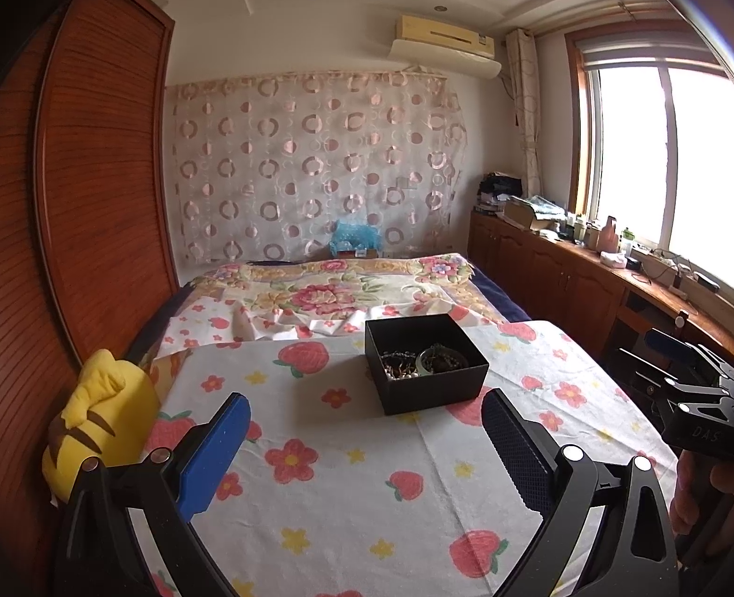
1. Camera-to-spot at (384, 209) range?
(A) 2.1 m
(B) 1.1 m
A
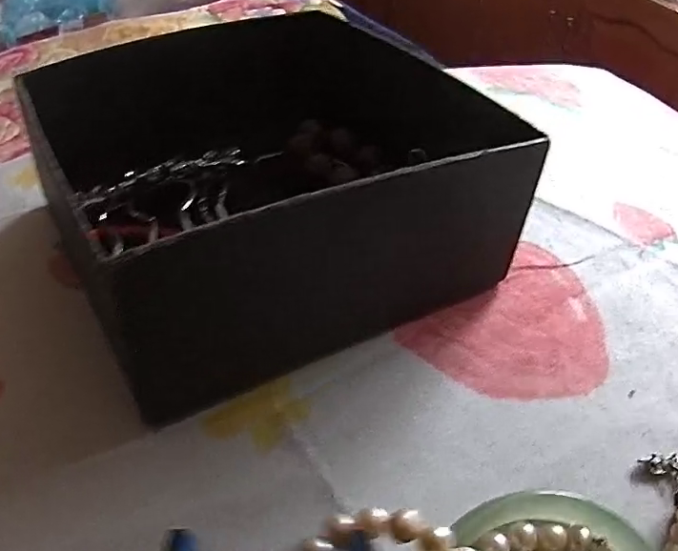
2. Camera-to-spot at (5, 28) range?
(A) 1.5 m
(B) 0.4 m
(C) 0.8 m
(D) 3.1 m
A
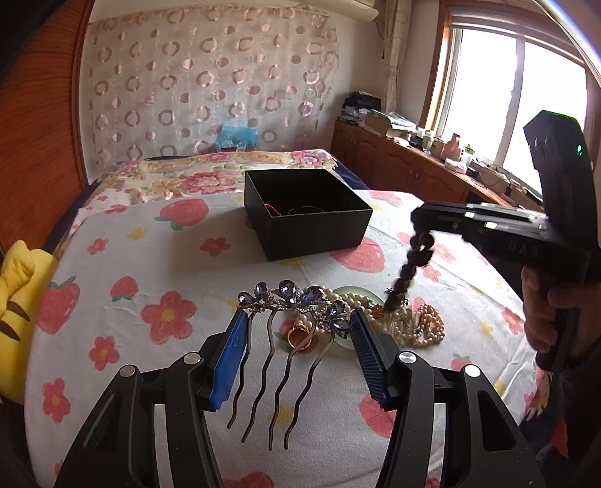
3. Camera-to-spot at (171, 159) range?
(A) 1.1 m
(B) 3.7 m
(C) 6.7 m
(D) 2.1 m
A
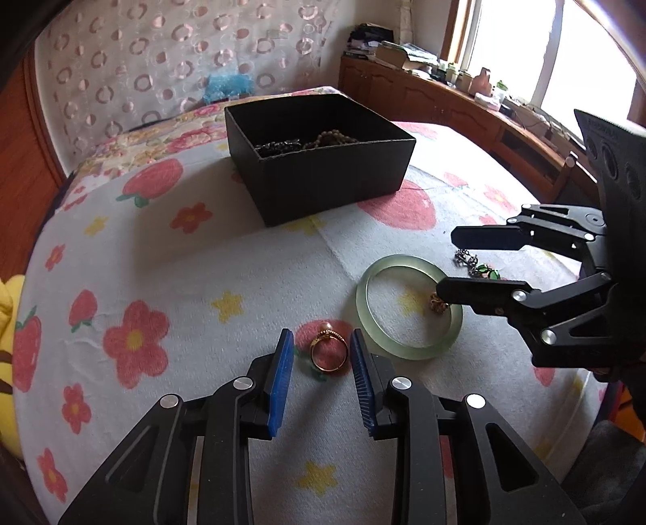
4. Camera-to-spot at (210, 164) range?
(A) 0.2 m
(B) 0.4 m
A
